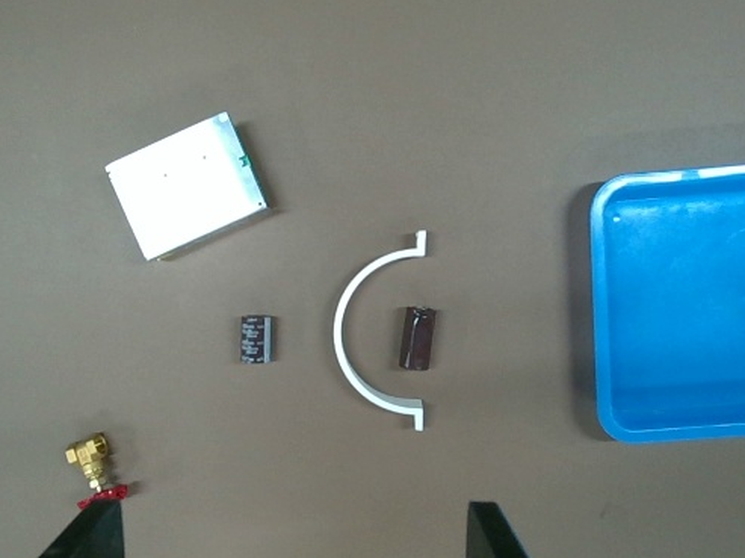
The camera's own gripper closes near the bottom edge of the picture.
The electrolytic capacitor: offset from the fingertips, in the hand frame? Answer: right 0.091 m / up 0.001 m / forward 0.419 m
